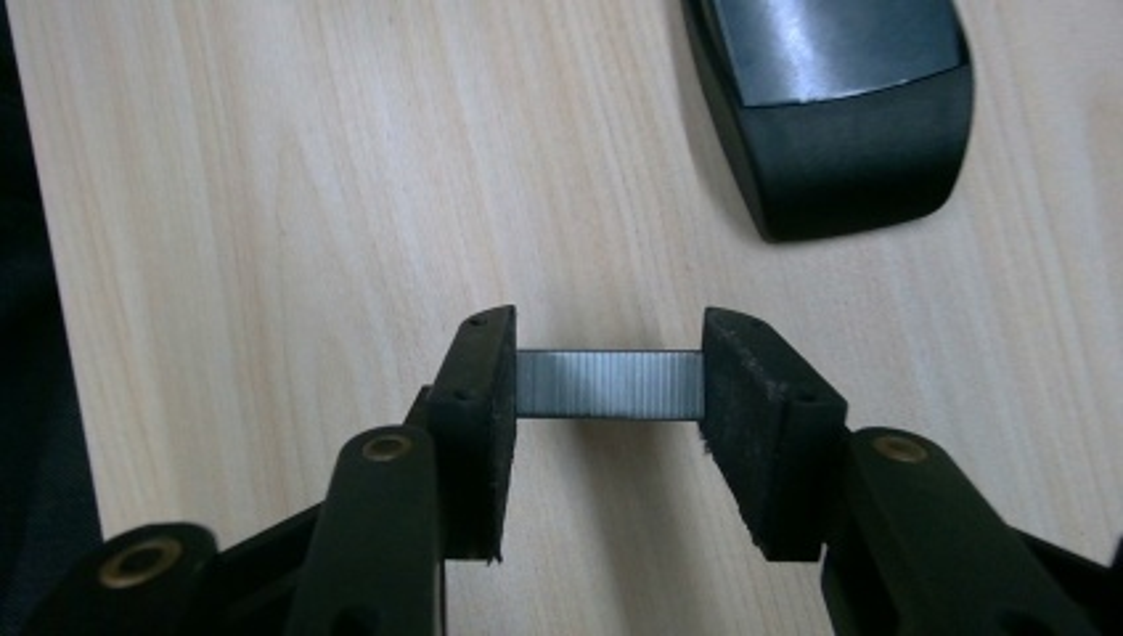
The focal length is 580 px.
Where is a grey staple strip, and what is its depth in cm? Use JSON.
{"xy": [576, 385], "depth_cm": 8.9}
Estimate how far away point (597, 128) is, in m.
0.132
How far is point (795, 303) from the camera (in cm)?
12.5
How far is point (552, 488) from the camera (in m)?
0.128
